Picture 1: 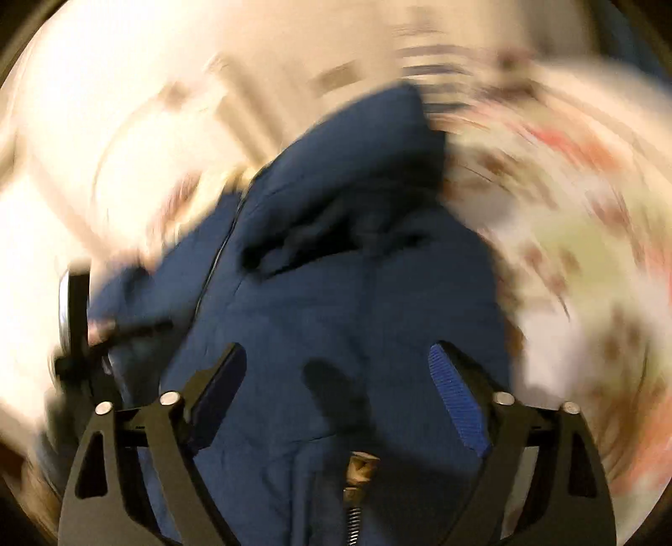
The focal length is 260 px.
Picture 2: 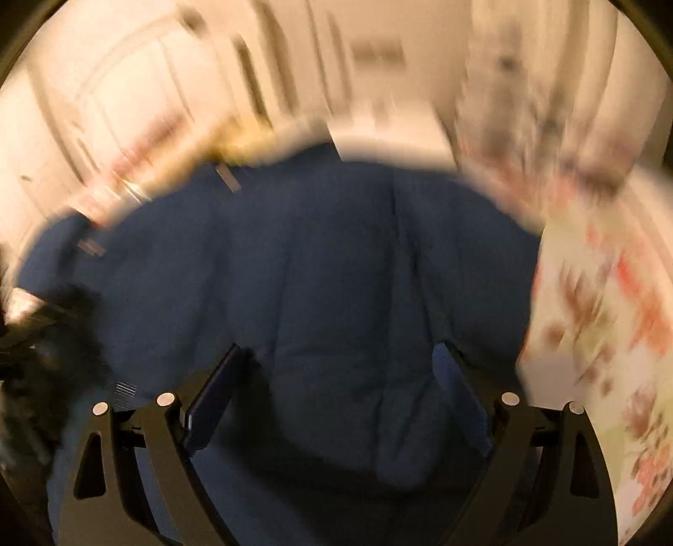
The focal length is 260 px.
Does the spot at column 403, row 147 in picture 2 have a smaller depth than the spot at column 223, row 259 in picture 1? nope
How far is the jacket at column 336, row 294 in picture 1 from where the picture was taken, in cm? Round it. about 16 centimeters
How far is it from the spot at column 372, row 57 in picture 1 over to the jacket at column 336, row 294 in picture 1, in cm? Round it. about 104 centimeters
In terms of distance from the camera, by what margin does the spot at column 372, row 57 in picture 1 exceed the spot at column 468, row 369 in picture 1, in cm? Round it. about 65 centimeters
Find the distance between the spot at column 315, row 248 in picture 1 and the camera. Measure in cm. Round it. about 19 centimeters
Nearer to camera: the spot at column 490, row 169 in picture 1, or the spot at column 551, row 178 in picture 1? the spot at column 551, row 178 in picture 1
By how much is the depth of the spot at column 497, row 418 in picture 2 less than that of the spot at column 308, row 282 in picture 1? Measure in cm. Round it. 12 centimeters
